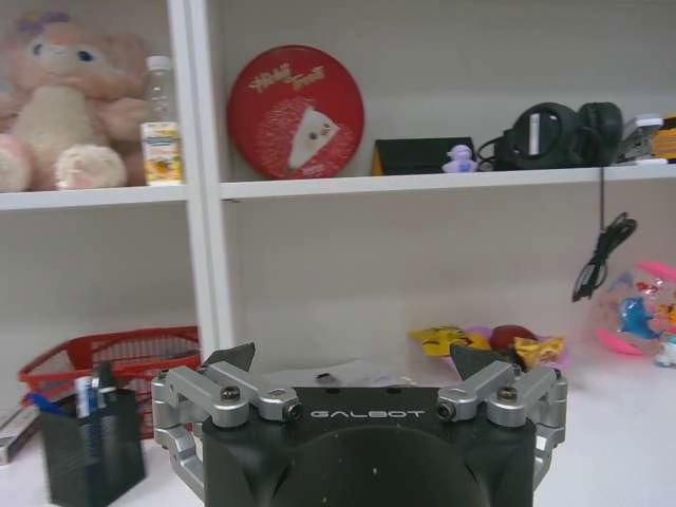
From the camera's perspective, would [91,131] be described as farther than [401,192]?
No

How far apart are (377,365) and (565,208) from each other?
0.488 metres

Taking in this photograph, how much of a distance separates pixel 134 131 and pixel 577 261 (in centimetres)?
84.2

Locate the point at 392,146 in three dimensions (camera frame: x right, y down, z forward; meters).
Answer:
(0.096, -0.176, 0.656)

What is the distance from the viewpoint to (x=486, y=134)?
0.776m

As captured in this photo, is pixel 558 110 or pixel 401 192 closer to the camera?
pixel 558 110

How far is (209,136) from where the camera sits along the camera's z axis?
1.555 ft

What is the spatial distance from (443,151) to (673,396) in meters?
0.509

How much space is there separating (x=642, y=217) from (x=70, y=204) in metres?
1.017

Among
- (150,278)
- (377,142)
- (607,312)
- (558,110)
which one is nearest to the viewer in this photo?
(558,110)

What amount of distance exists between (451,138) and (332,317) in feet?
1.232

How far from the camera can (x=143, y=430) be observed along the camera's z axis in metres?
0.572

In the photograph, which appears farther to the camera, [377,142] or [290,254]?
[290,254]

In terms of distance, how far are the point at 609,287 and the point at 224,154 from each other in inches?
30.24

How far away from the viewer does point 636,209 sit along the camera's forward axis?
2.771 feet

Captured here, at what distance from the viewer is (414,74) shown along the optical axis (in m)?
0.742

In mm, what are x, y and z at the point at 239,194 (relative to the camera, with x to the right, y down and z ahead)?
(-110, -73, 489)

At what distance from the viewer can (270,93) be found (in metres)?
0.635

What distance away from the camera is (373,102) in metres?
0.737

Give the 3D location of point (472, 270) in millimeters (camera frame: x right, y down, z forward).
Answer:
(273, 27, 802)

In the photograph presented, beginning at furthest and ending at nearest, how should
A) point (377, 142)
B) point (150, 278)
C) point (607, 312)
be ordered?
point (607, 312) > point (150, 278) > point (377, 142)

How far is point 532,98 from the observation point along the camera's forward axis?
0.782 metres

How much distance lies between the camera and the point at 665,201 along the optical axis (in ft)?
2.805
